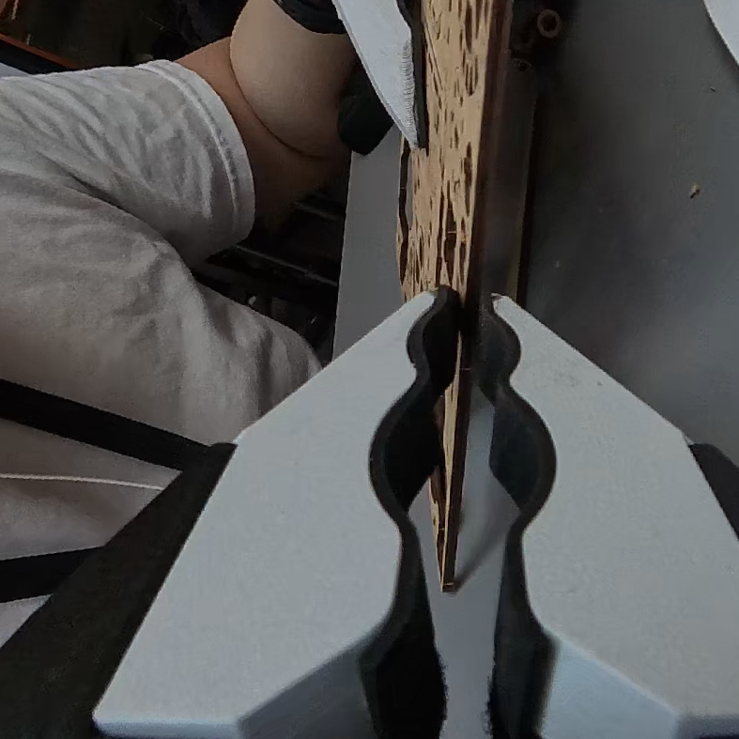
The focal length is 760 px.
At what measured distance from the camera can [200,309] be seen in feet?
1.372

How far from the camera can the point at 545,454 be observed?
0.301ft

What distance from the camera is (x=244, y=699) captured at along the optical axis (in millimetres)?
68

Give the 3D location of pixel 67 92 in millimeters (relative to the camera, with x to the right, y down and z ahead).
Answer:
(-162, -153, 445)

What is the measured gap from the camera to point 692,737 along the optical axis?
0.198 feet

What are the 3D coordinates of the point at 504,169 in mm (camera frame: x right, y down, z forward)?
(47, -66, 247)

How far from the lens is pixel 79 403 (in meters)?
0.362

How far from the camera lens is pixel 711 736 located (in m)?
0.060

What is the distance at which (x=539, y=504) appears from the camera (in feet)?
0.276

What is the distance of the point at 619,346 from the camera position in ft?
0.551

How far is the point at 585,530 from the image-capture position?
80mm
